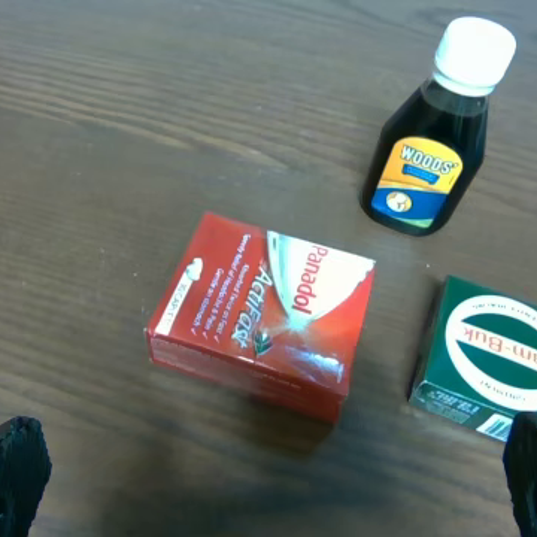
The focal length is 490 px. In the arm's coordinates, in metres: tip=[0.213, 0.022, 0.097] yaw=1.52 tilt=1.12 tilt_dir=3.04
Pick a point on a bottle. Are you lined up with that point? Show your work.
Bottle: pixel (428, 154)
Spot straight below the gripper: (229, 536)
Gap right in the image ≈ 0.086 m
Gap up in the image ≈ 0.159 m
Image right, in the arm's axes = (cos(yaw), sin(yaw)) = (cos(1.52), sin(1.52)) = (0.051, 0.999)
Image up, in the arm's axes = (-sin(yaw), cos(yaw)) = (-0.999, 0.051)
Move = gap right · image right + gap up · image up = 0.086 · (0.051, 0.999) + 0.159 · (-0.999, 0.051) = (-0.154, 0.094) m
Target = tip + move = (0.213, 0.022) + (-0.154, 0.094) = (0.059, 0.116) m
Distance to move = √((-0.154)² + 0.094²) = 0.180 m
Lined up (within 0.02 m)? 0.180 ≥ 0.02, so no
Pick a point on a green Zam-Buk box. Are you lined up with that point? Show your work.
Green Zam-Buk box: pixel (497, 372)
Spot straight below the gripper: (229, 536)
Gap right in the image ≈ 0.110 m
Gap up in the image ≈ 0.060 m
Image right, in the arm's axes = (cos(yaw), sin(yaw)) = (cos(1.52), sin(1.52)) = (0.051, 0.999)
Image up, in the arm's axes = (-sin(yaw), cos(yaw)) = (-0.999, 0.051)
Move = gap right · image right + gap up · image up = 0.110 · (0.051, 0.999) + 0.060 · (-0.999, 0.051) = (-0.054, 0.113) m
Target = tip + move = (0.213, 0.022) + (-0.054, 0.113) = (0.159, 0.135) m
Distance to move = √((-0.054)² + 0.113²) = 0.125 m
Lined up (within 0.02 m)? 0.125 ≥ 0.02, so no
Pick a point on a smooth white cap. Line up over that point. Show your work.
Smooth white cap: pixel (478, 44)
Spot straight below the gripper: (229, 536)
Gap right in the image ≈ 0.090 m
Gap up in the image ≈ 0.168 m
Image right, in the arm's axes = (cos(yaw), sin(yaw)) = (cos(1.52), sin(1.52)) = (0.051, 0.999)
Image up, in the arm's axes = (-sin(yaw), cos(yaw)) = (-0.999, 0.051)
Move = gap right · image right + gap up · image up = 0.090 · (0.051, 0.999) + 0.168 · (-0.999, 0.051) = (-0.163, 0.098) m
Target = tip + move = (0.213, 0.022) + (-0.163, 0.098) = (0.050, 0.120) m
Distance to move = √((-0.163)² + 0.098²) = 0.190 m
Already lined up (within 0.02 m)? 0.190 ≥ 0.02, so no
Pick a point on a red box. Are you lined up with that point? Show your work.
Red box: pixel (255, 322)
Spot straight below the gripper: (229, 536)
Gap right in the image ≈ 0.005 m
Gap up in the image ≈ 0.075 m
Image right, in the arm's axes = (cos(yaw), sin(yaw)) = (cos(1.52), sin(1.52)) = (0.051, 0.999)
Image up, in the arm's axes = (-sin(yaw), cos(yaw)) = (-0.999, 0.051)
Move = gap right · image right + gap up · image up = 0.005 · (0.051, 0.999) + 0.075 · (-0.999, 0.051) = (-0.075, 0.009) m
Target = tip + move = (0.213, 0.022) + (-0.075, 0.009) = (0.138, 0.031) m
Distance to move = √((-0.075)² + 0.009²) = 0.076 m
Lined up (within 0.02 m)? 0.076 ≥ 0.02, so no
